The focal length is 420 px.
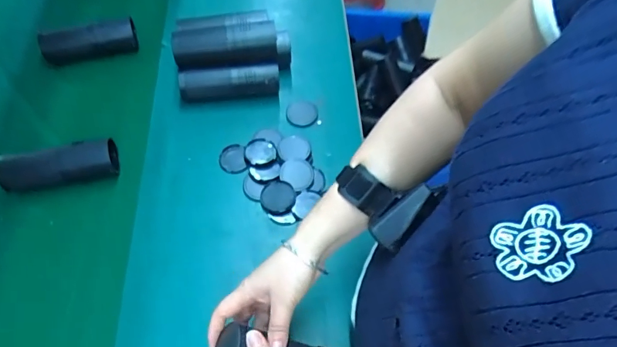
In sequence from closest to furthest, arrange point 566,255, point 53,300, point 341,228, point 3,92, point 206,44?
point 566,255 < point 341,228 < point 53,300 < point 206,44 < point 3,92

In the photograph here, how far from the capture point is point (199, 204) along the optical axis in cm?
61.6

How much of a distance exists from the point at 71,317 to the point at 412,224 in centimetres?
51.3

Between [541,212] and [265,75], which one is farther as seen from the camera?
[265,75]

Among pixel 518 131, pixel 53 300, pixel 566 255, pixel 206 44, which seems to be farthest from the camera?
pixel 206 44

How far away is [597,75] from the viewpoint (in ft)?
0.656

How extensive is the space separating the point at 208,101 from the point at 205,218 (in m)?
0.216

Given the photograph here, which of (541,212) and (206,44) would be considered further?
(206,44)

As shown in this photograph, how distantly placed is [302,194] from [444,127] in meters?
0.267

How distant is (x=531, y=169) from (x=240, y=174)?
18.63 inches

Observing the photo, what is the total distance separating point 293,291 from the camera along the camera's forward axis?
40.9cm

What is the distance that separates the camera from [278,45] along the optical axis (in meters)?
0.709

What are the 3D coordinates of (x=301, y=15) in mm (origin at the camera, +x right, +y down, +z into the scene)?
(-17, -313, 859)

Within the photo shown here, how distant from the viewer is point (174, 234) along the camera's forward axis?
61.2cm

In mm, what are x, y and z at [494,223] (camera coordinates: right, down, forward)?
(87, 24, 207)

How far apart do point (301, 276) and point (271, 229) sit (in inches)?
7.50

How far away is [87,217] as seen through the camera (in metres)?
0.600

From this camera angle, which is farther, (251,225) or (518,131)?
(251,225)

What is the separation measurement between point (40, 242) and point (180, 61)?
34.4 centimetres

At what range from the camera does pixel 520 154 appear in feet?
0.688

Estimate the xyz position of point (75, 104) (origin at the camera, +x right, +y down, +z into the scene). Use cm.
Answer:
(-68.1, -20.2, 119.2)

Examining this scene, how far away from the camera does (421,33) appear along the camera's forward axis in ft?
4.856

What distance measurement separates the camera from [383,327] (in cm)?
35.6
